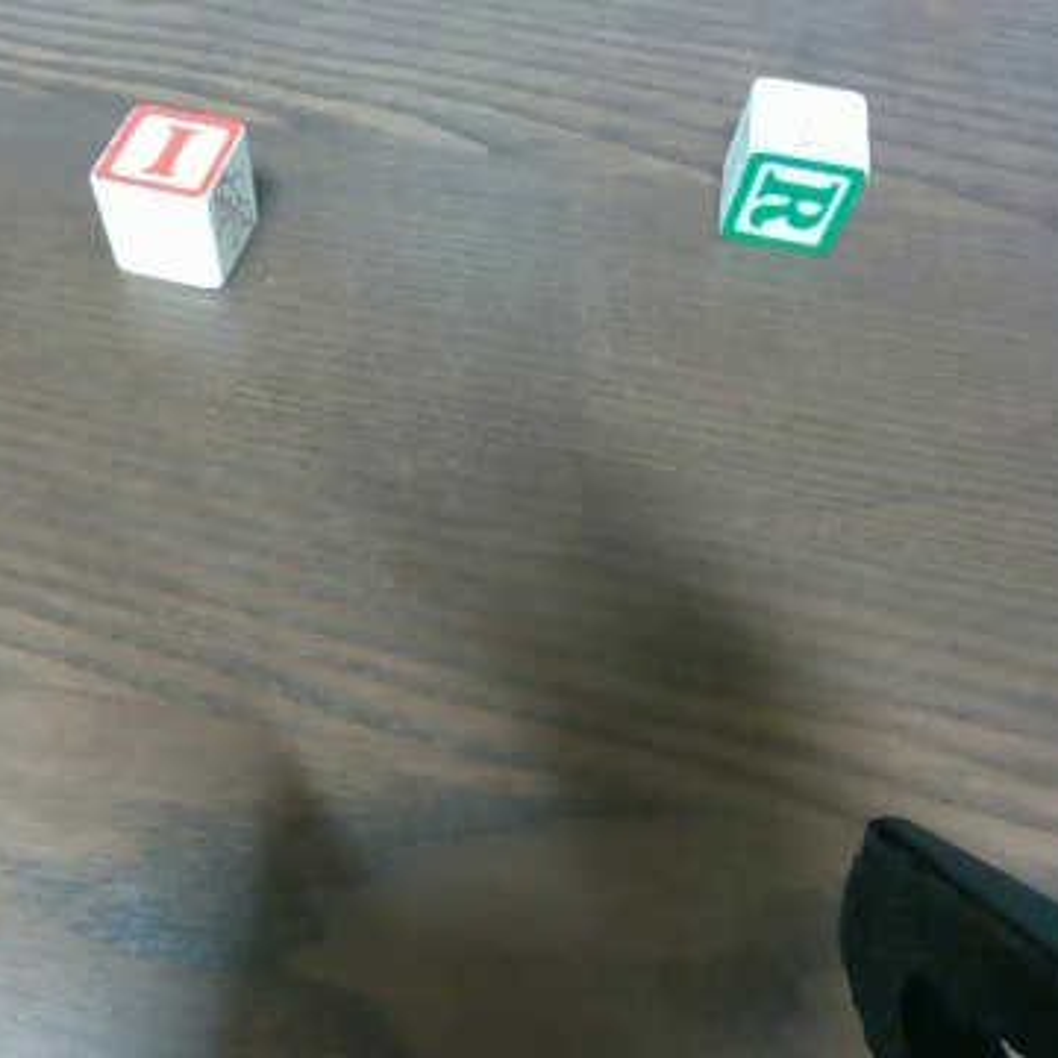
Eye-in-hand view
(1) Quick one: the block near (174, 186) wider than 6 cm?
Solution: No
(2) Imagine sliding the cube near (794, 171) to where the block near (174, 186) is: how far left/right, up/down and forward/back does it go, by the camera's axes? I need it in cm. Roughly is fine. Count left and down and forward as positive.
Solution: [+15, +1, -1]
